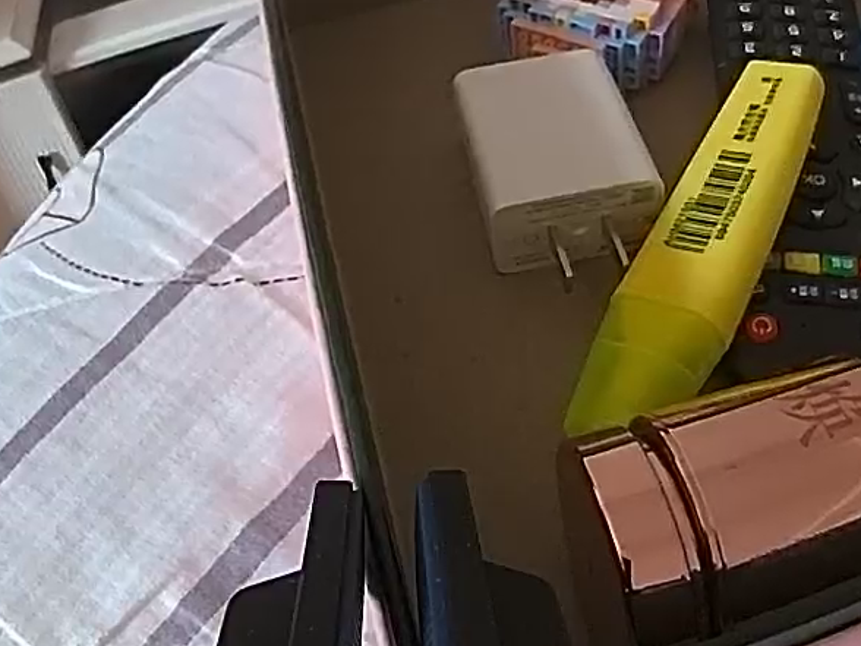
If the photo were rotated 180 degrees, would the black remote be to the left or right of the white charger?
left
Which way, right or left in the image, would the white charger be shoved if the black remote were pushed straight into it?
left
